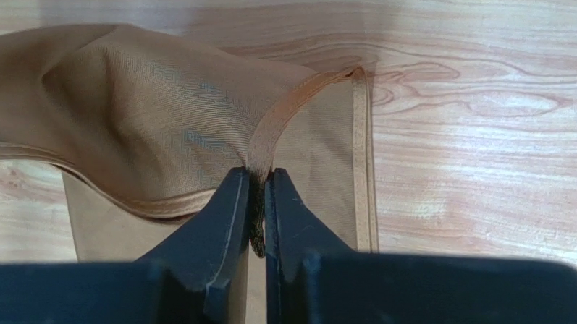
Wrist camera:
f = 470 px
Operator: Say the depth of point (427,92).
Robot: 10.7 inches
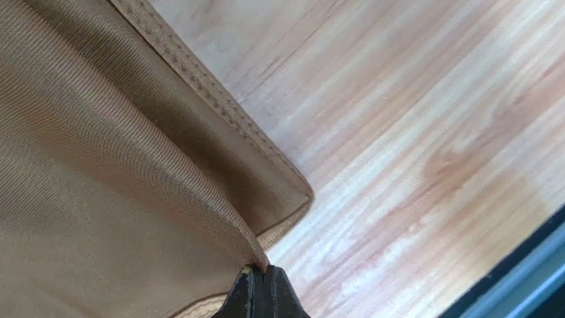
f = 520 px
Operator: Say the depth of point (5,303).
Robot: 6.2 inches
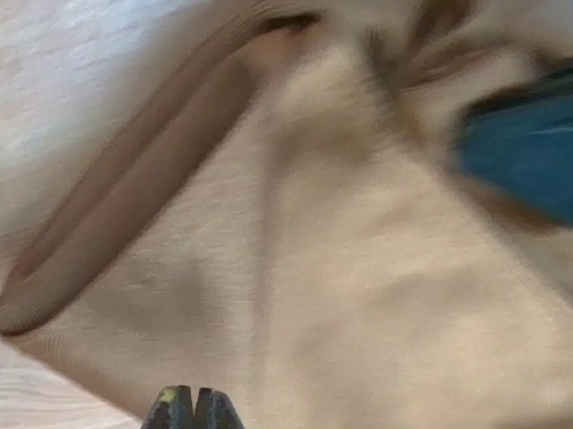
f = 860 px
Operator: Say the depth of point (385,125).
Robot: 7.4 inches
